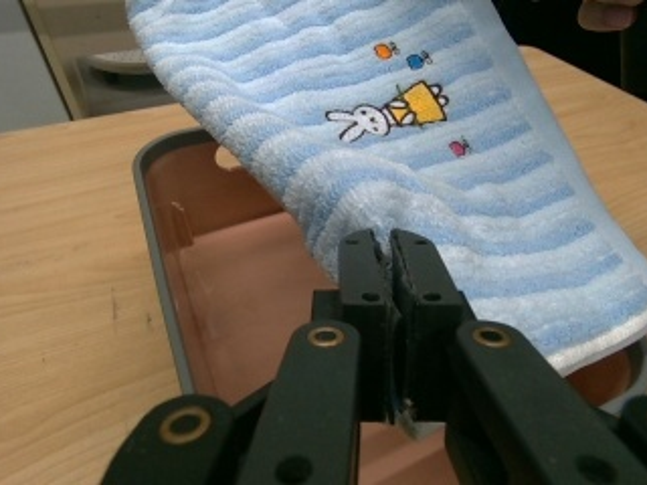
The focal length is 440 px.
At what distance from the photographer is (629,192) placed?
411mm

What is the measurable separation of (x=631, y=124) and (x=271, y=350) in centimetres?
50.6

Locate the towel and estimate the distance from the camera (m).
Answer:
[435, 152], 0.180 m

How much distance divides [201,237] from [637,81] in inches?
11.76

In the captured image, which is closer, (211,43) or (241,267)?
(211,43)

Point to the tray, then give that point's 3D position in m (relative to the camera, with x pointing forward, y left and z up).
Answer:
(146, 203), at (0.247, 0.098, 0.022)

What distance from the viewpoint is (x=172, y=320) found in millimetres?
193

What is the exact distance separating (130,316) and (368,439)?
178 millimetres

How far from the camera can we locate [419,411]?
83 mm

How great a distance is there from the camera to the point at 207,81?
179mm

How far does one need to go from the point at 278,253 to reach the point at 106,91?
1.74 m

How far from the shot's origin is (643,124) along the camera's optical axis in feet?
1.67

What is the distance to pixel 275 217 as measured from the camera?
1.222ft

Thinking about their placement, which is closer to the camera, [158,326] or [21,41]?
[158,326]

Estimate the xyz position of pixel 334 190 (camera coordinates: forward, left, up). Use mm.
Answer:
(136, -4, 16)

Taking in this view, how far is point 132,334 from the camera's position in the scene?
29.2 cm

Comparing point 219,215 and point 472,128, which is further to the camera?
point 219,215

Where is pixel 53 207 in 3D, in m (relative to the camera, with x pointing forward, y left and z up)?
(0.382, 0.231, 0.030)

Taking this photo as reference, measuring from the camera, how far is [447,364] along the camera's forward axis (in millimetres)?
79
